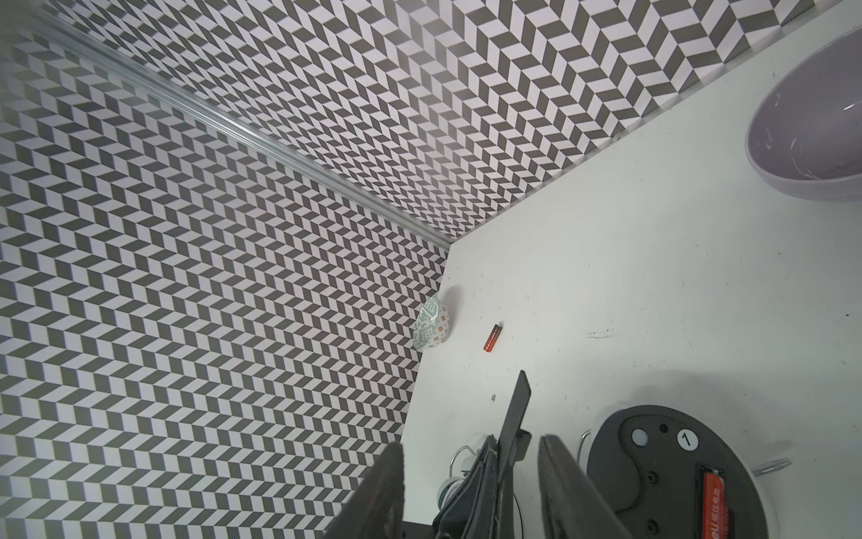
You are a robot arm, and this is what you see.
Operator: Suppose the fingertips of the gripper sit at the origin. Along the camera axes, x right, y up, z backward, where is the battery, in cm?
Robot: (7.2, -3.6, -41.0)
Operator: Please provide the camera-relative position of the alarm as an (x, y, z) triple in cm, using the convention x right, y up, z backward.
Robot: (15.6, -12.9, -21.2)
